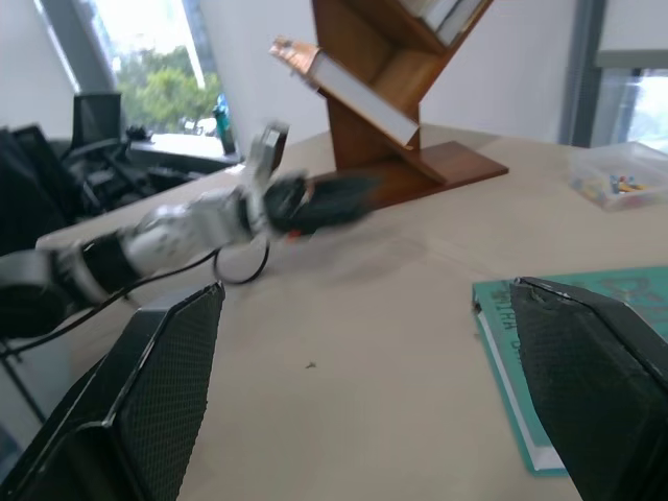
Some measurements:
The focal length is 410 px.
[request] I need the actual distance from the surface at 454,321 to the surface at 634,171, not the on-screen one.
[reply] Around 32.4 cm.
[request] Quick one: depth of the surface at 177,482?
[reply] Around 7.2 cm.
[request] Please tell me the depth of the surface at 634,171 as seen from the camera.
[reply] Around 48.5 cm.
